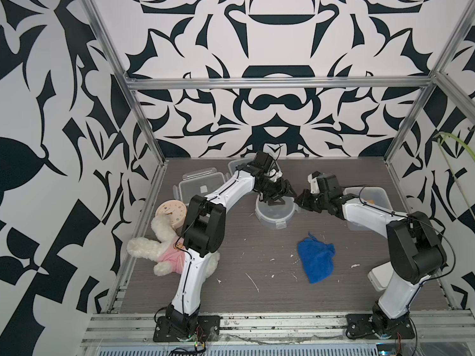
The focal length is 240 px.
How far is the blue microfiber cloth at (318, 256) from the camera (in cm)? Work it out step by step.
Actual size ~ 16.3 cm
Edges: (312, 235), (325, 277)
Size in pixels = sqrt((325 - 312)**2 + (277 - 235)**2) = 44 px
Depth = focal length * actual size / size in pixels = 240 * 16.3 / 44 = 88.9 cm
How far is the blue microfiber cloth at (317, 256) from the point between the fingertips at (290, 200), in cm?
22.7
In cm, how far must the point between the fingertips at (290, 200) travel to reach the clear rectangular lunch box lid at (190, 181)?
49.8
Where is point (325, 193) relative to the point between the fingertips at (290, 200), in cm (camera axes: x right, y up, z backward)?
8.8, 3.5, 18.4
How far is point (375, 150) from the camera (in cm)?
123.7
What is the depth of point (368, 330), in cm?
74.3
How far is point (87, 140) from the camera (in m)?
0.764
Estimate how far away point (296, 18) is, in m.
0.802
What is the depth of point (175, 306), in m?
0.645
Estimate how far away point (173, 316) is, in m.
0.649
